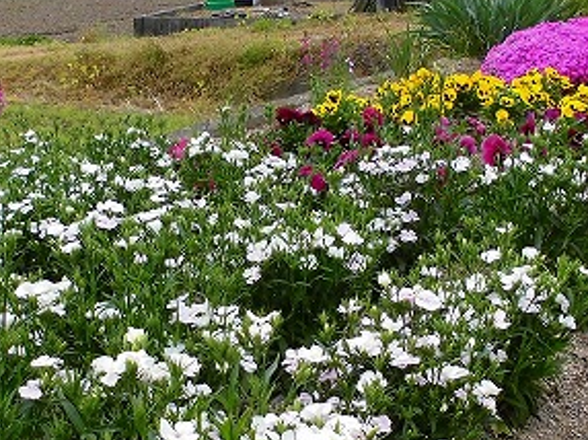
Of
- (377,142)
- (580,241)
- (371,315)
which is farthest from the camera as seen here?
(377,142)

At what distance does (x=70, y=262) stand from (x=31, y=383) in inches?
41.6

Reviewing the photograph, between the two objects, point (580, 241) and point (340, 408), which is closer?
point (340, 408)

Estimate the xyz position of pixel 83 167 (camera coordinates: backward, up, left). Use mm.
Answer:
(-3721, 194, 783)

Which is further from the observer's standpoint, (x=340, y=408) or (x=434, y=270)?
(x=434, y=270)

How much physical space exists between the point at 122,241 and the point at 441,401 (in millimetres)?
1147

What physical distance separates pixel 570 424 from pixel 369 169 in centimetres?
124

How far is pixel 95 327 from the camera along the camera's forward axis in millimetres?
2457

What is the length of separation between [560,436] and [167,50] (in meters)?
8.80

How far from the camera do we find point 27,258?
137 inches

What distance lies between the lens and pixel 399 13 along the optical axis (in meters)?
13.7

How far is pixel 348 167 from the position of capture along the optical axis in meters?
4.11

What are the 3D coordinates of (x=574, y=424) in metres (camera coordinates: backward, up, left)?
(-3.06, -0.62, -0.85)

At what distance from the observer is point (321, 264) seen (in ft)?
9.69

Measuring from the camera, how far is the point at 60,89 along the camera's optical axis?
34.5 ft

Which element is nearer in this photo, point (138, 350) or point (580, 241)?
point (138, 350)

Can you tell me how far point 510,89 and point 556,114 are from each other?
434 mm

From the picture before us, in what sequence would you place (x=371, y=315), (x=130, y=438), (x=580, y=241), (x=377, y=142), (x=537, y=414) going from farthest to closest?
1. (x=377, y=142)
2. (x=580, y=241)
3. (x=537, y=414)
4. (x=371, y=315)
5. (x=130, y=438)

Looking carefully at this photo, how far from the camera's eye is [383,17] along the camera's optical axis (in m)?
12.8

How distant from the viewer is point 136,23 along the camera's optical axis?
16190 millimetres

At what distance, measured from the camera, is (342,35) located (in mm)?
11201

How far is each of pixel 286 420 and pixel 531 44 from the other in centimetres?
616

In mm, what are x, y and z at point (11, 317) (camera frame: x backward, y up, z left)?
(-2427, -239, 692)
